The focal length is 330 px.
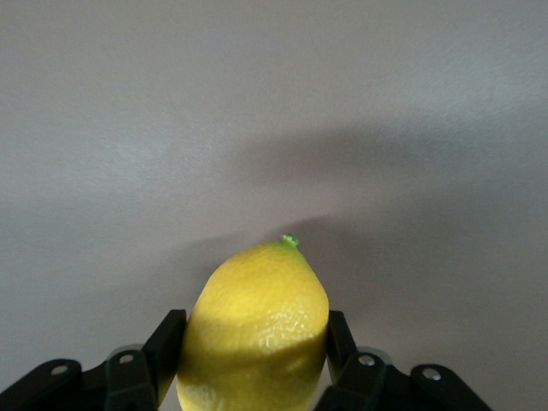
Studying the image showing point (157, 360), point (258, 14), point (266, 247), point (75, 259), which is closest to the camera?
point (157, 360)

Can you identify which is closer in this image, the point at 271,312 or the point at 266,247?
the point at 271,312

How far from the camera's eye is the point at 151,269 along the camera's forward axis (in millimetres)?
218

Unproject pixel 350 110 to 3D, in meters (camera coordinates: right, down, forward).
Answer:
(0.046, -0.062, 0.205)

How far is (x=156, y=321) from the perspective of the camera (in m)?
0.224

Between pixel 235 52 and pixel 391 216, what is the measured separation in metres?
0.142

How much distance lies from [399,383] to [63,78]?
0.772 ft

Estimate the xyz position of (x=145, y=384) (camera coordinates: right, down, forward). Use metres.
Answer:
(-0.036, 0.049, 0.091)

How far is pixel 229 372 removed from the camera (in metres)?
0.115

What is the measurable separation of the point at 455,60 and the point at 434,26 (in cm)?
2.4

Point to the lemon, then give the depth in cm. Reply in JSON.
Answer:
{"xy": [258, 325], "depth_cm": 11.9}

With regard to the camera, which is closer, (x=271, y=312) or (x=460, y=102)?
(x=271, y=312)

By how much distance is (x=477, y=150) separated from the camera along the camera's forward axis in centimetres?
21.1

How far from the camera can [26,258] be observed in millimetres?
215

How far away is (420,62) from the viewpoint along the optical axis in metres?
0.202

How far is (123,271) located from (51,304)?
5.5cm

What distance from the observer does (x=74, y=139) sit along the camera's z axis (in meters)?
0.204

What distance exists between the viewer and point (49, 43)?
0.641ft
